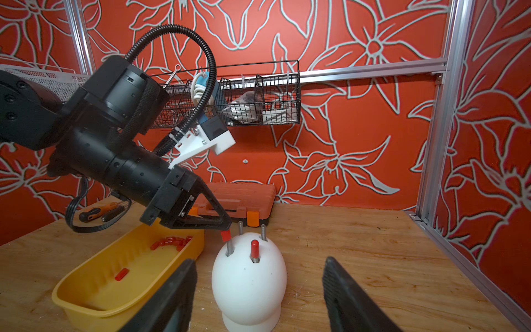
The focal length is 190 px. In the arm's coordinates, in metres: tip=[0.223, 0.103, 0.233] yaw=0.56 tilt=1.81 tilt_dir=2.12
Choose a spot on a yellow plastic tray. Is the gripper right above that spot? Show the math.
Yellow plastic tray: pixel (100, 302)
Going straight down, the gripper lands: below the picture
Offset right in the picture: about -0.299 m
Offset up in the picture: about 0.192 m
Picture right, in the arm's axes = (cos(yaw), sin(yaw)) = (cos(0.56), sin(0.56)) = (0.847, 0.531)
Picture up, in the arm's axes = (-sin(yaw), cos(yaw)) = (-0.531, 0.847)
Move = offset right * picture right + offset up * picture up = -0.299 * (0.847, 0.531) + 0.192 * (-0.531, 0.847) = (-0.355, 0.004) m
New position = tip + move = (0.223, 0.103) + (-0.355, 0.004) = (-0.132, 0.107) m
Distance to move = sqrt((-0.355)^2 + 0.004^2) = 0.355 m
Lined up (within 0.02 m)? 0.355 >= 0.02, so no
